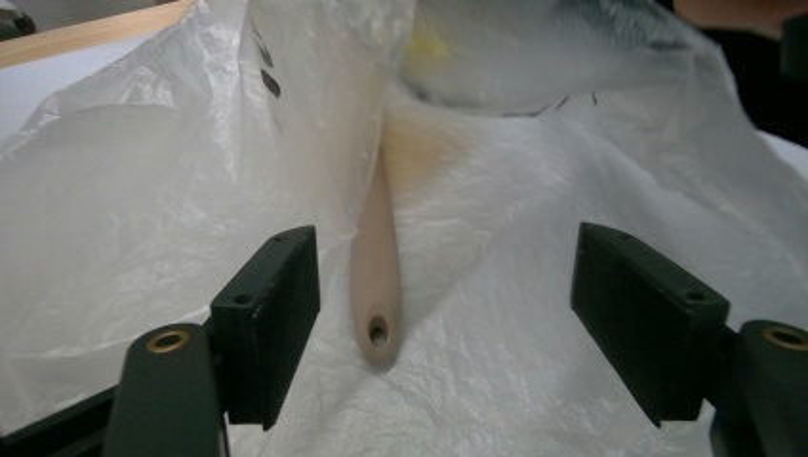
Width of the pale wooden handle at 374,254 please. [m] Tell me briefly. To fit around the pale wooden handle at 374,254, the fingers should spread 0.021 m.
What's the distance to the pale wooden handle at 374,254 from the camera position in m? Tell me briefly. Measured from the camera, the pale wooden handle at 374,254 is 0.194 m away.
